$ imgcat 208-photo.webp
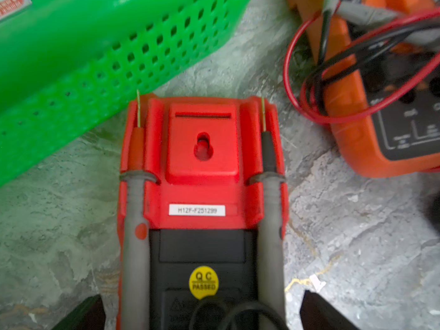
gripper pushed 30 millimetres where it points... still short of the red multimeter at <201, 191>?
No
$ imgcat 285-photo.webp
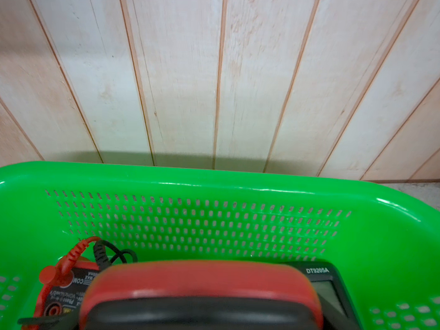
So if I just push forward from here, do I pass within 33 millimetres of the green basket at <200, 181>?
Yes
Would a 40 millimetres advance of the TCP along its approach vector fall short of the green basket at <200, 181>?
Yes
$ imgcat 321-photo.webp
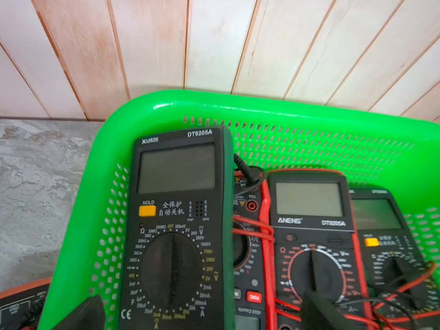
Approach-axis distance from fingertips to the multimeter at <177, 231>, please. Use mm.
53 millimetres
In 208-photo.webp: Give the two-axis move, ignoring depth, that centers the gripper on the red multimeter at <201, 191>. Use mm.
Left by 1 millimetre, up by 42 millimetres
